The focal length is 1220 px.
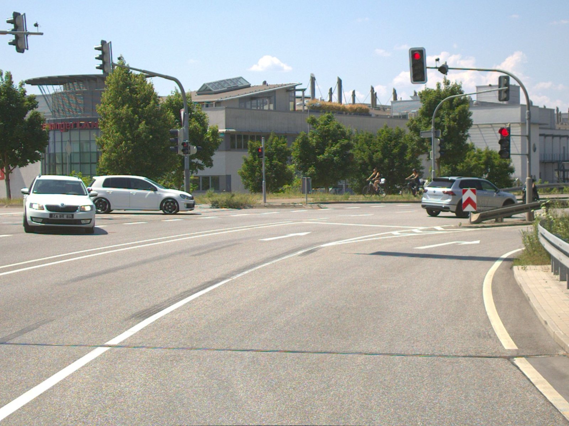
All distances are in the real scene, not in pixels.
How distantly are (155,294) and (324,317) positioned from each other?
3.32 m

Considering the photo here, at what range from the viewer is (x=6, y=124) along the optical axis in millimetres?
74774

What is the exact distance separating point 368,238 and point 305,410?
24667mm

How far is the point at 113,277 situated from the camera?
19.1m

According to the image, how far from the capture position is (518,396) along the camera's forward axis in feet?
29.8

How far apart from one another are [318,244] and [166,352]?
18.3 meters

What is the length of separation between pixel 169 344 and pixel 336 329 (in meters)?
2.22

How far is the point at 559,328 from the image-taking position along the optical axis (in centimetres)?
1277

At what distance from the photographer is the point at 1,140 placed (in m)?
75.1

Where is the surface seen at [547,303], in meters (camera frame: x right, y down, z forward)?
(3.28, 1.13, 15.26)

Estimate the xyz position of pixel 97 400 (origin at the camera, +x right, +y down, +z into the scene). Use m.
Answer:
(-1.33, 1.33, 8.66)

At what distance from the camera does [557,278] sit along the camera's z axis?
62.7 feet

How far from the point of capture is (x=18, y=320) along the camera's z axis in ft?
44.0

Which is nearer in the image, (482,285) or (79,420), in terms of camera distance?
(79,420)

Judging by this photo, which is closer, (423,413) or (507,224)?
(423,413)

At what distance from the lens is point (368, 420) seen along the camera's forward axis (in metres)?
8.16

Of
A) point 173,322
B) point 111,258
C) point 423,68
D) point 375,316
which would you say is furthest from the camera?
point 423,68

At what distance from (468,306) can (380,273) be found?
570 cm

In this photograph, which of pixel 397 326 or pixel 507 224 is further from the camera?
pixel 507 224

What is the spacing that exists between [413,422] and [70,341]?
473 centimetres

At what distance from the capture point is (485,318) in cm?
1430

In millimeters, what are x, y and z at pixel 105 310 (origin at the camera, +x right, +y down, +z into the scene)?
(-2142, 1162, 14558)

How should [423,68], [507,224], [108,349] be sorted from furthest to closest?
[423,68] → [507,224] → [108,349]
